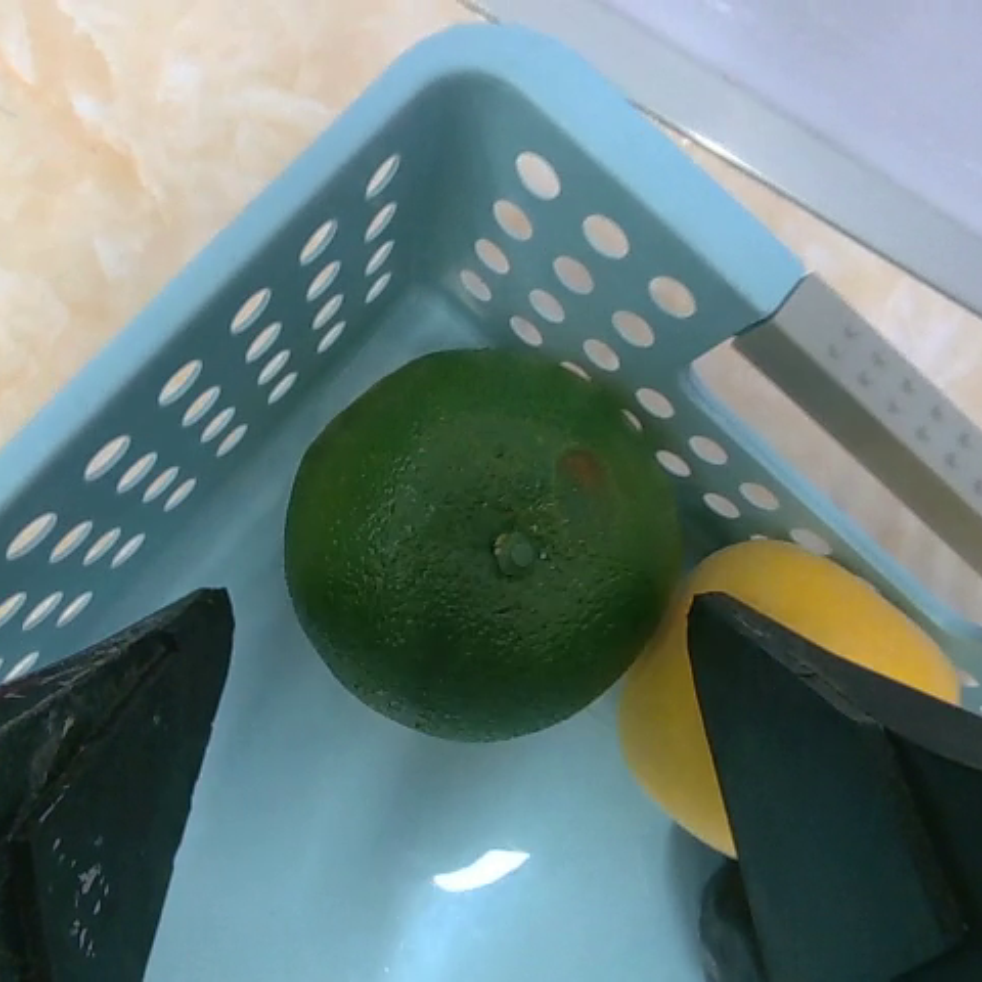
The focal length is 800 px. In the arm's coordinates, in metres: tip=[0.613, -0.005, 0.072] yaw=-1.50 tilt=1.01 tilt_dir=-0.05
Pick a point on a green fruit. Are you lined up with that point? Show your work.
Green fruit: at (483, 530)
Going straight down, the gripper lands at: (460, 606)
Offset right in the picture: about 0.000 m
Offset up in the picture: about 0.012 m
Picture right, in the arm's axes = (cos(yaw), sin(yaw)) = (cos(-1.50), sin(-1.50)) = (0.071, -0.997)
Picture up, in the arm's axes = (-sin(yaw), cos(yaw)) = (0.997, 0.071)
Move = offset right * picture right + offset up * picture up = 0.000 * (0.071, -0.997) + 0.012 * (0.997, 0.071) = (0.012, 0.001) m
Target = tip + move = (0.613, -0.005) + (0.012, 0.001) = (0.625, -0.004) m
Distance to move = sqrt(0.012^2 + 0.001^2) = 0.012 m
Lined up (within 0.02 m)? 0.012 < 0.02, so yes
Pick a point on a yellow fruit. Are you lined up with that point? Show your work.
Yellow fruit: at (796, 588)
Going straight down, the gripper lands at: (460, 606)
Offset right in the picture: about 0.062 m
Offset up in the picture: about 0.004 m
Picture right, in the arm's axes = (cos(yaw), sin(yaw)) = (cos(-1.50), sin(-1.50)) = (0.071, -0.997)
Picture up, in the arm's axes = (-sin(yaw), cos(yaw)) = (0.997, 0.071)
Move = offset right * picture right + offset up * picture up = 0.062 * (0.071, -0.997) + 0.004 * (0.997, 0.071) = (0.008, -0.062) m
Target = tip + move = (0.613, -0.005) + (0.008, -0.062) = (0.621, -0.067) m
Distance to move = sqrt(0.008^2 + (-0.062)^2) = 0.063 m
Lined up (within 0.02 m)? 0.063 >= 0.02, so no
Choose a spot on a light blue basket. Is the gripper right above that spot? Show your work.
Light blue basket: at (487, 203)
Going straight down, the gripper lands at: (460, 606)
Offset right in the picture: about 0.001 m
Offset up in the picture: about 0.071 m
Picture right, in the arm's axes = (cos(yaw), sin(yaw)) = (cos(-1.50), sin(-1.50)) = (0.071, -0.997)
Picture up, in the arm's axes = (-sin(yaw), cos(yaw)) = (0.997, 0.071)
Move = offset right * picture right + offset up * picture up = 0.001 * (0.071, -0.997) + 0.071 * (0.997, 0.071) = (0.071, 0.004) m
Target = tip + move = (0.613, -0.005) + (0.071, 0.004) = (0.684, -0.001) m
Distance to move = sqrt(0.071^2 + 0.004^2) = 0.071 m
Lined up (within 0.02 m)? 0.071 >= 0.02, so no
